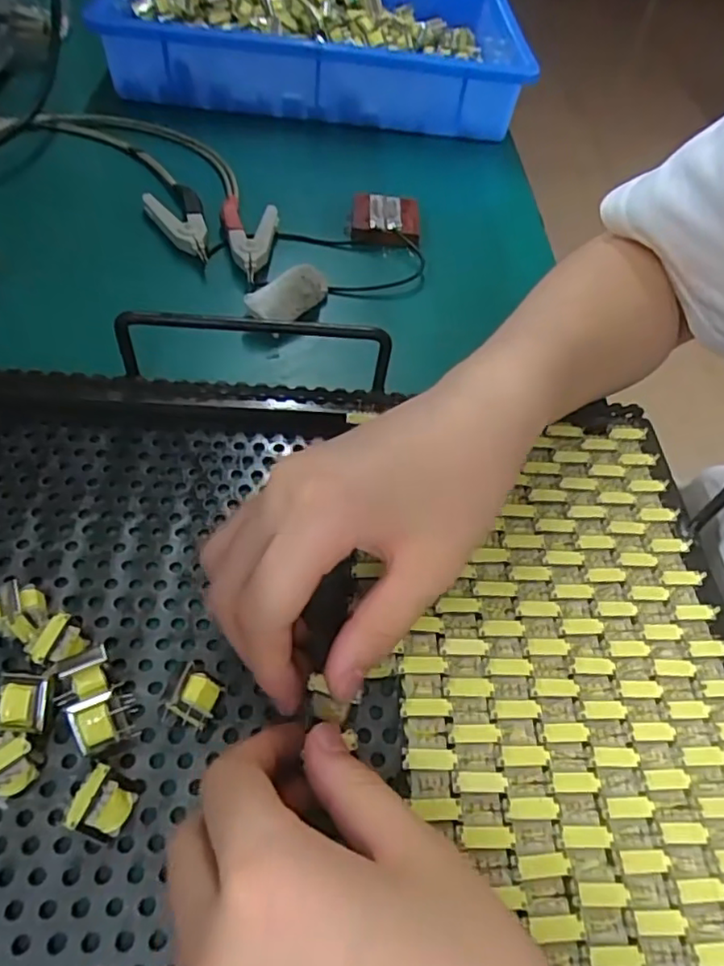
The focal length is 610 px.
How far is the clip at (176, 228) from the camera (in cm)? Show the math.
Edges: (145, 193), (205, 263)
Real span ≈ 6.4 cm
Span in pixels = √((205 − 145)² + (263 − 193)²) = 92 px
Depth = focal length × real span / span in pixels = 610 × 6.4 / 92 = 42.4 cm
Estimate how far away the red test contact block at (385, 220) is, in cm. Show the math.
Edges: (350, 220), (420, 220)
Real span ≈ 5.1 cm
Span in pixels = 420 − 350 = 70 px
Depth = focal length × real span / span in pixels = 610 × 5.1 / 70 = 44.4 cm
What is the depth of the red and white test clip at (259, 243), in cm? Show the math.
Edges: (230, 196), (253, 285)
Real span ≈ 6.2 cm
Span in pixels = √((253 − 230)² + (285 − 196)²) = 92 px
Depth = focal length × real span / span in pixels = 610 × 6.2 / 92 = 41.1 cm
